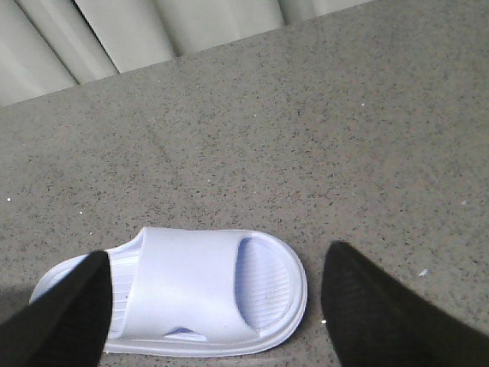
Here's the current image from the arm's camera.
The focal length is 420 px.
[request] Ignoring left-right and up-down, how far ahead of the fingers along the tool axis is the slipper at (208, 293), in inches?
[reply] 5.8
